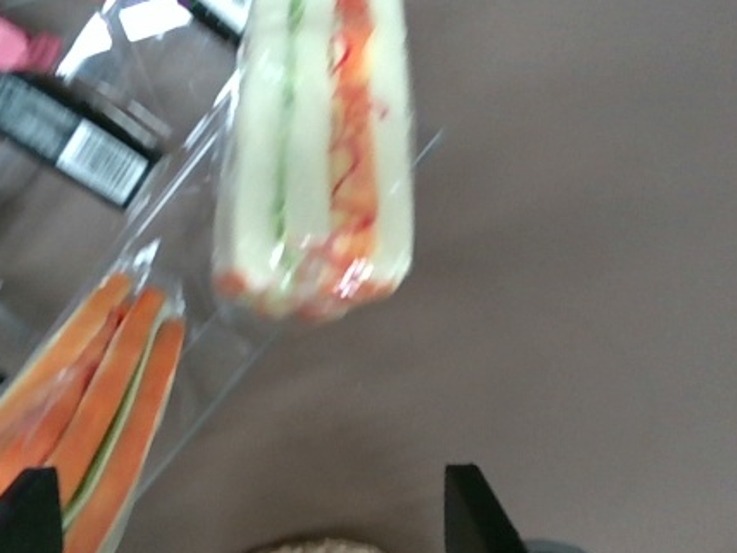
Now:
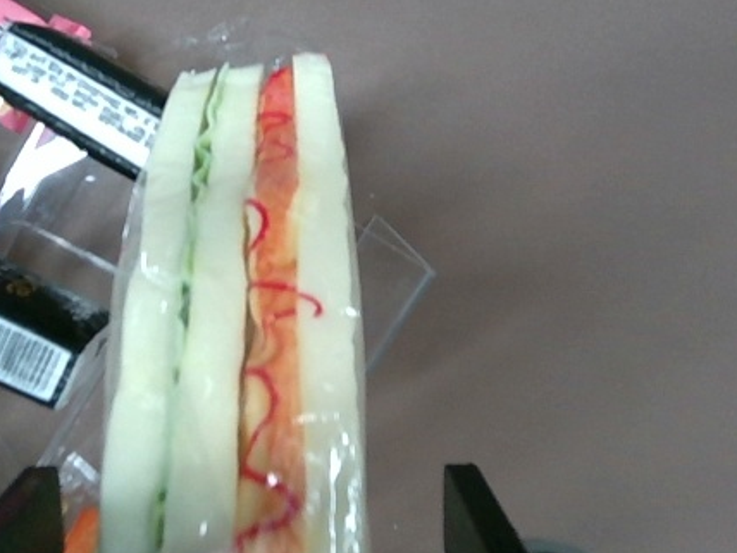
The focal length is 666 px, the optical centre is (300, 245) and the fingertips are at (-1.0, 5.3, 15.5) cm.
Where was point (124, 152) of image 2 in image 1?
[216, 3]
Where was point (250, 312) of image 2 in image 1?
[334, 111]
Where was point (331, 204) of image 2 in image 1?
[394, 46]
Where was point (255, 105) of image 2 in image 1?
out of view
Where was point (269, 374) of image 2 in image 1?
[351, 145]
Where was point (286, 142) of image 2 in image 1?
out of view
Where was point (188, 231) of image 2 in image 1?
[288, 53]
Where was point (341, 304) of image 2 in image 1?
[400, 112]
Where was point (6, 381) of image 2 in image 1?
[89, 181]
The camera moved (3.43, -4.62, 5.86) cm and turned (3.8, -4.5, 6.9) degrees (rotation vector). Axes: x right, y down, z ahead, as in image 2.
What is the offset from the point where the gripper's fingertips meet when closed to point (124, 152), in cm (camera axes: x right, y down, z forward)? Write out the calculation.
Match in image 1: (216, 3)
Lens distortion: small
Without the rotation = (216, 3) rotated by (-3.8, 4.5, -6.9) degrees = (245, 62)
Parallax in x = 245 - 124 = 121 px
Pixels from centre = 245 - 300 = -55 px
Depth = (focal length * move right - pixels from centre * move ahead) / parallax = (666 * 3.43 - (-55) * 5.86) / 121 = (2284.38 - (-322.3)) / 121 = 2606.68 / 121 = 21.5 cm
Right of the camera = (x - centre x) * depth / focal length = (124 - 300) * 21.5 / 666 = -5.7 cm
Down from the camera = (y - centre y) * depth / focal length = (152 - 245) * 21.5 / 666 = -3.0 cm
Offset = (right, down, depth) - fingertips = (-5.7, -3.0, 21.5) - (-1.0, 5.3, 15.5) = (-4.7, -8.3, 6.0) cm
Would closing now pinch that exact spot? no
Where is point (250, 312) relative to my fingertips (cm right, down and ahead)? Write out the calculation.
Match in image 1: (334, 111)
Lens distortion: small
Without the rotation = (334, 111) rotated by (-3.8, 4.5, -6.9) degrees = (372, 149)
Parallax in y = 149 - 312 = -163 px
Pixels from centre = 149 - 245 = -96 px
Depth = (focal length * move down - pixels from centre * move ahead) / parallax = (666 * (-4.62) - (-96) * 5.86) / (-163) = (-3076.92 - (-562.56)) / (-163) = -2514.36 / (-163) = 15.4 cm
Right of the camera = (x - centre x) * depth / focal length = (250 - 300) * 15.4 / 666 = -1.2 cm
Down from the camera = (y - centre y) * depth / focal length = (312 - 245) * 15.4 / 666 = 1.5 cm
Offset = (right, down, depth) - fingertips = (-1.2, 1.5, 15.4) - (-1.0, 5.3, 15.5) = (-0.2, -3.8, -0.1) cm
Would closing now pinch that exact spot? no
